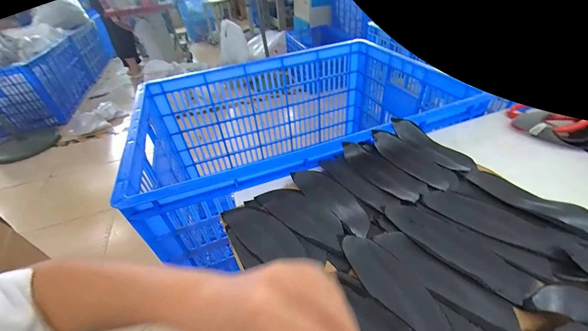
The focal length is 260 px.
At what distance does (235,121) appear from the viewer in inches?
31.84

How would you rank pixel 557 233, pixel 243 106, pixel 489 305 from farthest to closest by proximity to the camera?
pixel 243 106 > pixel 557 233 > pixel 489 305

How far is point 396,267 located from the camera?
259 mm

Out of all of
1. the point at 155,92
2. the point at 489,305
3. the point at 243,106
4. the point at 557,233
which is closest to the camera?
the point at 489,305

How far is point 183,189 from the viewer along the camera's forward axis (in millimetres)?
356

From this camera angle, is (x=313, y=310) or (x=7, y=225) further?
(x=7, y=225)

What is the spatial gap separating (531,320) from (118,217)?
1717mm

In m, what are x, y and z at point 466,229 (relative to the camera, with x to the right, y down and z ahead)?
(0.191, 0.071, 0.287)

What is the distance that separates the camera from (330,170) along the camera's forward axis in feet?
1.257

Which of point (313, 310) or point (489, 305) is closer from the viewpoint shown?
point (313, 310)

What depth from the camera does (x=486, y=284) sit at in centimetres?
24.1

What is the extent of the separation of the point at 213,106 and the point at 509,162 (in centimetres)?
69.1

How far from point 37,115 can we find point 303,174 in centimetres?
267.2

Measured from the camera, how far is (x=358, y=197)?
33.8 centimetres

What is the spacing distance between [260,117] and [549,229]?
70.9cm

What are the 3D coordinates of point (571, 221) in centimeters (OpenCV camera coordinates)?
(30.0, 6.1, 27.9)

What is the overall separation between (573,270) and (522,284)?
0.168 feet

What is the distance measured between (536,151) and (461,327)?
0.322 metres

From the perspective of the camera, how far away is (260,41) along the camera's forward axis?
268.1 cm

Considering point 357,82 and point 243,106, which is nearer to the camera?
point 243,106

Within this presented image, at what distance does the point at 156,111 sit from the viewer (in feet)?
2.233

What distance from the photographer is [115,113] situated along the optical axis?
82.52 inches

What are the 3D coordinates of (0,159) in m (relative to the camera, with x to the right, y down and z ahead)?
(-2.060, -0.044, 1.807)
